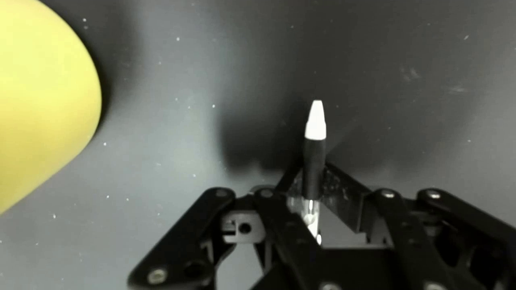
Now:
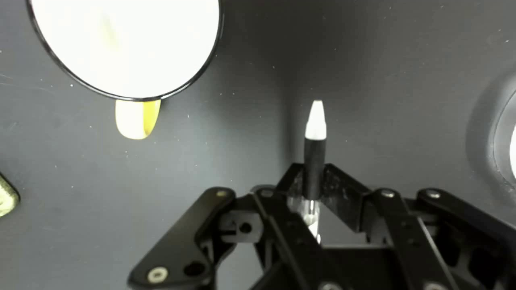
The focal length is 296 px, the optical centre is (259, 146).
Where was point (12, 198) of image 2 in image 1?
out of view
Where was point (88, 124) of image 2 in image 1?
out of view
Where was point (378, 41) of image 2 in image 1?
[361, 167]
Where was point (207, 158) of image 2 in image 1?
[80, 272]
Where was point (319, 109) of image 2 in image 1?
moved
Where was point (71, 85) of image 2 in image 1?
out of view
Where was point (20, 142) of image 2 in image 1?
out of view
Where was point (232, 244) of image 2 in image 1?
on the gripper
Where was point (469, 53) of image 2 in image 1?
[491, 205]
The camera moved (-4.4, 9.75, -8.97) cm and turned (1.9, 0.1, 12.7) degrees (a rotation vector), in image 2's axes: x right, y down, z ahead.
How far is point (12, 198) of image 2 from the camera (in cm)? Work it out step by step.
Same point in image 1: out of view, so can't triangulate
Depth by eye ≈ 25.8 cm
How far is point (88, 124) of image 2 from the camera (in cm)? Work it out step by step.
Same point in image 1: out of view, so can't triangulate
Depth by eye ≈ 25.2 cm
